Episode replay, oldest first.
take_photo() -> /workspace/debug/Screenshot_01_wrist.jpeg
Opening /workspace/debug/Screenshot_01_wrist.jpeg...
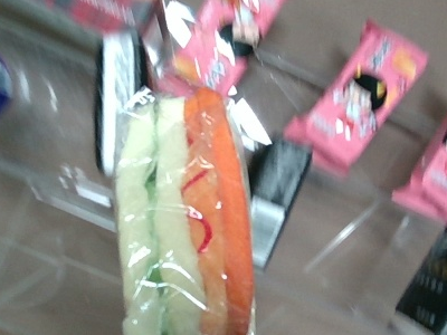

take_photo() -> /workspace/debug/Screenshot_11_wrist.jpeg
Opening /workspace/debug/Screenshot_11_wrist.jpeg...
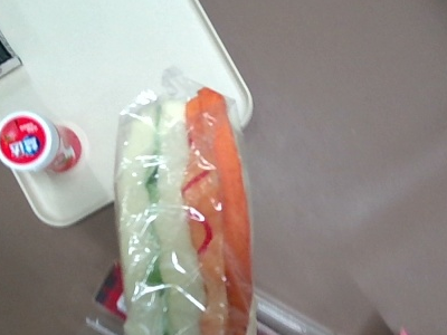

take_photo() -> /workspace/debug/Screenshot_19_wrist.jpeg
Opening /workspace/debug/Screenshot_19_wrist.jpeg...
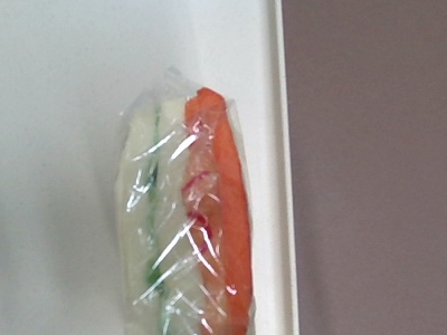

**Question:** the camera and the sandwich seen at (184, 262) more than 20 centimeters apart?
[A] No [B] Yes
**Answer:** A

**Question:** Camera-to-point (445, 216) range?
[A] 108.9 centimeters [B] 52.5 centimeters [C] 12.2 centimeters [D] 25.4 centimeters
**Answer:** D

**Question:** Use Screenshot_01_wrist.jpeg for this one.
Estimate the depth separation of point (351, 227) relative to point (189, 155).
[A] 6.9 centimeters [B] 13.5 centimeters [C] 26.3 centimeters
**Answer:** C

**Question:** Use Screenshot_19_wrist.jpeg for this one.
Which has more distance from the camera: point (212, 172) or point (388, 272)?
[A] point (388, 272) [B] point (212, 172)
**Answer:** A

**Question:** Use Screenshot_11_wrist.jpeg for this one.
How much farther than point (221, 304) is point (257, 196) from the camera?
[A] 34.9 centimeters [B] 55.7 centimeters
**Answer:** A

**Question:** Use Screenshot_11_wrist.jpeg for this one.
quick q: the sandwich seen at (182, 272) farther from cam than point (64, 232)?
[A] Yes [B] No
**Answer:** B

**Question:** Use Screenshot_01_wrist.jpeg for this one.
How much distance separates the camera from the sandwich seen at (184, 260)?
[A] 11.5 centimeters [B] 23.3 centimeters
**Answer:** A

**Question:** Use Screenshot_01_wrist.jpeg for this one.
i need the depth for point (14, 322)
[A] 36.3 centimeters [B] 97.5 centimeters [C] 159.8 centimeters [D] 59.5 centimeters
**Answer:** A

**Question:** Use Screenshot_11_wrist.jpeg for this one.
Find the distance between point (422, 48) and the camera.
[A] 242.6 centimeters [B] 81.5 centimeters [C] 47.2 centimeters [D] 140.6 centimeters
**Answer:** C

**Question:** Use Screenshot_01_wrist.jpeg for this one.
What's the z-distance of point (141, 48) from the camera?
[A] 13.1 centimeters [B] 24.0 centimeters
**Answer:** B

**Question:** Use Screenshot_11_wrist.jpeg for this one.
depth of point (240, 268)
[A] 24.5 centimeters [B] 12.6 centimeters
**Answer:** B

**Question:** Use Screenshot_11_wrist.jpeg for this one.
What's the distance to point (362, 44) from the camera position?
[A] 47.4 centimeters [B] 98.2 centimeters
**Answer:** A

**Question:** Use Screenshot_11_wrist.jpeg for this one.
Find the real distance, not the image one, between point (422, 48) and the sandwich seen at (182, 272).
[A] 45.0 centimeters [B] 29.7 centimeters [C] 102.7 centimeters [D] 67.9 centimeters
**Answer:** A

